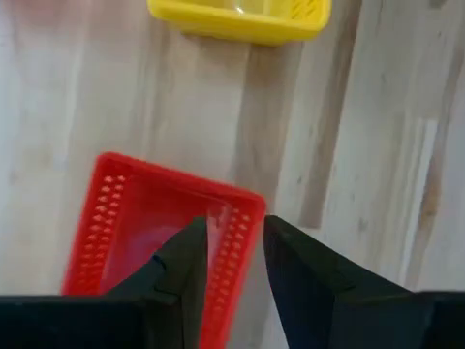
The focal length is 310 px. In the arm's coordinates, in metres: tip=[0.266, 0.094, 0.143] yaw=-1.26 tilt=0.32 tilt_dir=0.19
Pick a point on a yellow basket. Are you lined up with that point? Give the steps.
Yellow basket: at (239, 17)
Spot straight below the gripper: (218, 198)
Error right in the image ≈ 0.013 m
Error up in the image ≈ 0.118 m
Image right, in the arm's axes = (cos(yaw), sin(yaw)) = (cos(-1.26), sin(-1.26)) = (0.306, -0.952)
Image up, in the arm's axes = (-sin(yaw), cos(yaw)) = (0.952, 0.306)
Move = error right × image right + error up × image up = 0.013 × (0.306, -0.952) + 0.118 × (0.952, 0.306) = (0.116, 0.024) m
Goal = tip + move = (0.266, 0.094) + (0.116, 0.024) = (0.382, 0.118) m
Distance to move = √(0.116² + 0.024²) = 0.118 m
Lined up (within 0.02 m)? 0.118 ≥ 0.02, so no
